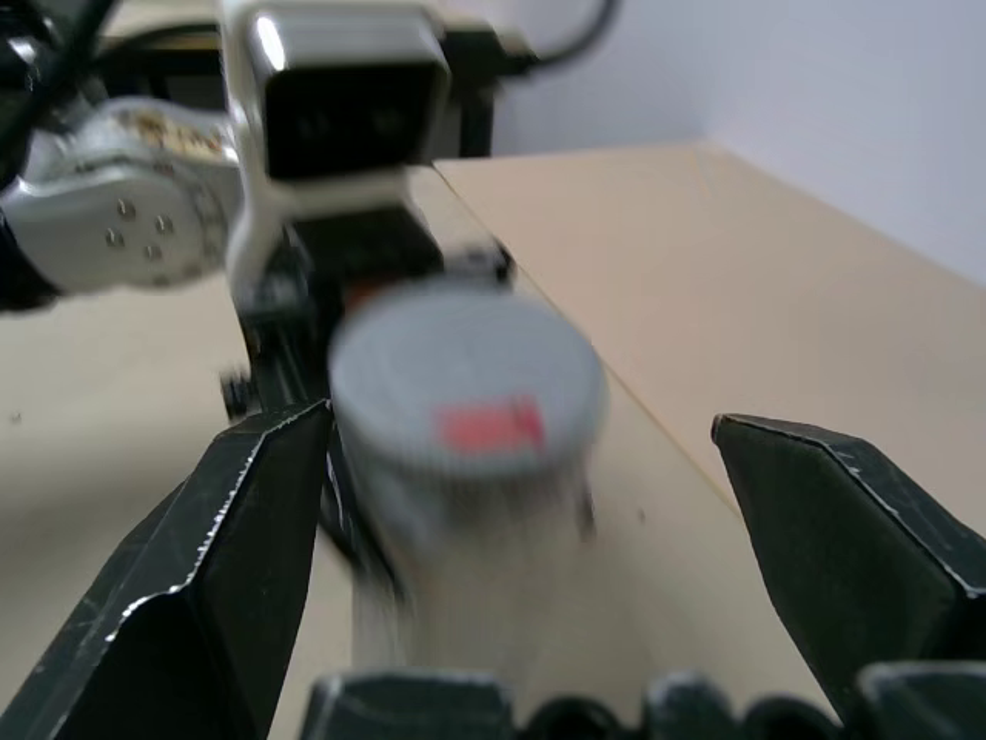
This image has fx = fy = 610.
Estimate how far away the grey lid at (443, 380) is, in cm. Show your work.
Real size ≈ 4.6 cm
Endpoints: (330, 380), (604, 380)
Apparent size = 604 - 330 = 274 px
Distance from the camera = focal length · real size / apparent size = 610 · 4.6 / 274 = 10.2 cm
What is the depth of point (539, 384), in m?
0.100
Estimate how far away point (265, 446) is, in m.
0.073
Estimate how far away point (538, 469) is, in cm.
8.9
